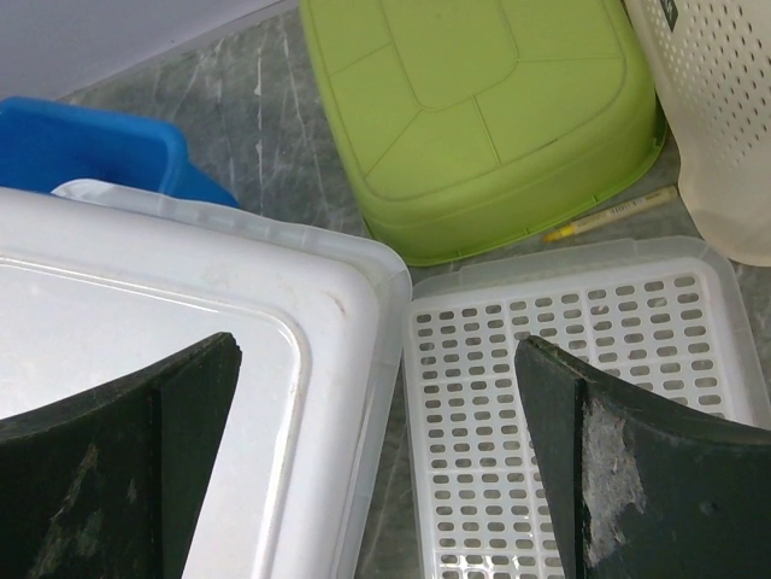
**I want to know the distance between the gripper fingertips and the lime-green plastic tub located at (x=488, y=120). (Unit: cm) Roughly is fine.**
26 cm

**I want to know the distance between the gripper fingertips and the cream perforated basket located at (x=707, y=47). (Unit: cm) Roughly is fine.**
27 cm

